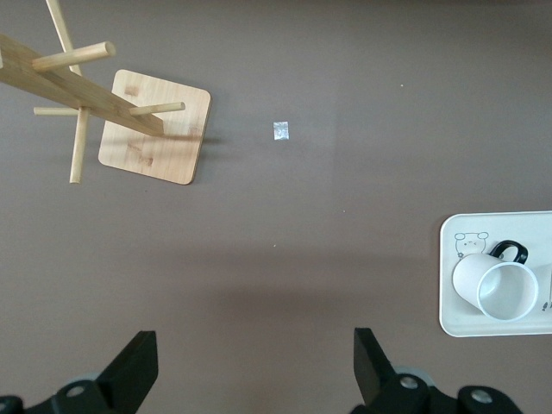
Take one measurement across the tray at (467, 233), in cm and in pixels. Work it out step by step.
Actual size ≈ 21.7 cm
Edge pixels: (495, 213), (495, 335)
Size in pixels = 335 - 213 = 122 px
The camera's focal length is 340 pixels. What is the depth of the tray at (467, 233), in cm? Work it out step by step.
Distance = focal length * actual size / size in pixels = 340 * 21.7 / 122 = 60.5 cm
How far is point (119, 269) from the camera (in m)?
0.578
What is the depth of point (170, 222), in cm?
57.2
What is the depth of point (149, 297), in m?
0.582
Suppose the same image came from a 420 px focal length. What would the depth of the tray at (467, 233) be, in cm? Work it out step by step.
Distance = focal length * actual size / size in pixels = 420 * 21.7 / 122 = 74.7 cm
